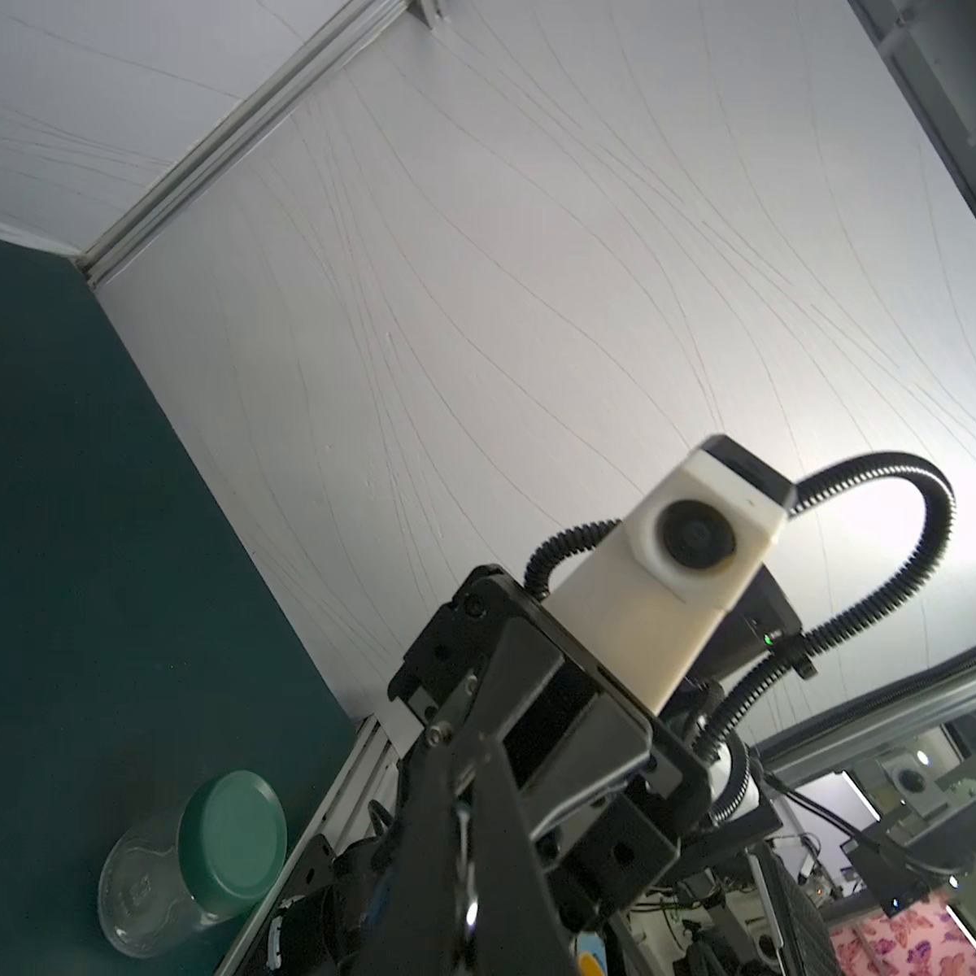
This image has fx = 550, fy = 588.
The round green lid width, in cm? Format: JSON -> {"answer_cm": 7.6}
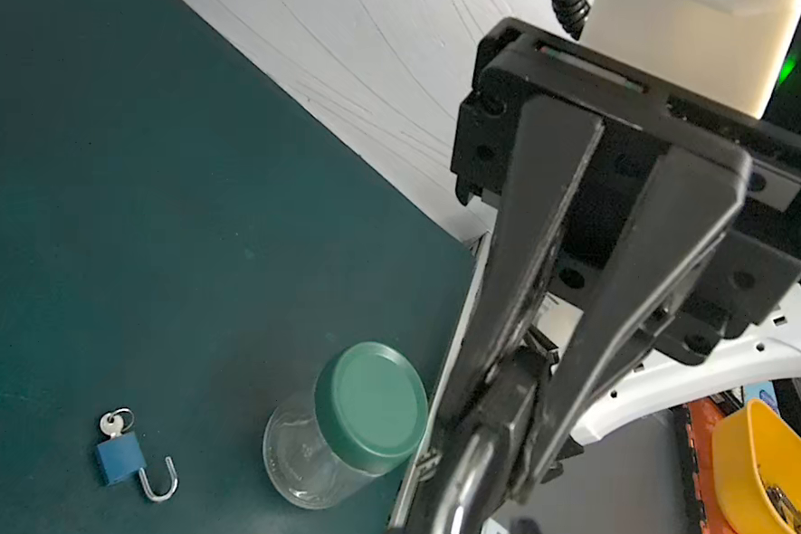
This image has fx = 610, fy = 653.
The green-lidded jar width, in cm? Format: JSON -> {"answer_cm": 7.0}
